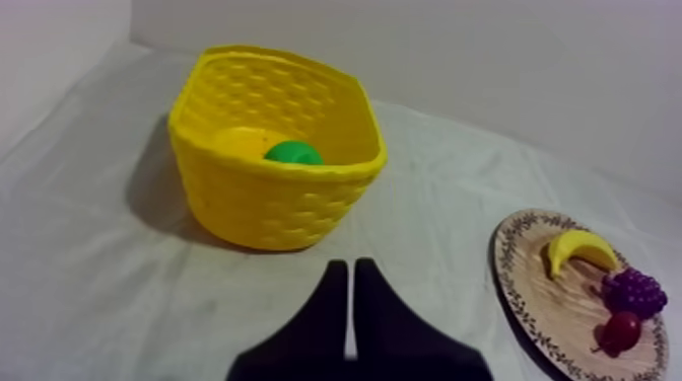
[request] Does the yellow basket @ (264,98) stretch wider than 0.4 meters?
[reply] no
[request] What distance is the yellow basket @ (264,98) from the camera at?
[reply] I'd estimate 48.8 centimeters.
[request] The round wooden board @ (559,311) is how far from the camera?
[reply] The round wooden board @ (559,311) sits about 40.6 centimeters away.
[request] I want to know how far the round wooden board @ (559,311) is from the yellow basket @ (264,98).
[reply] They're about 45.7 centimeters apart.
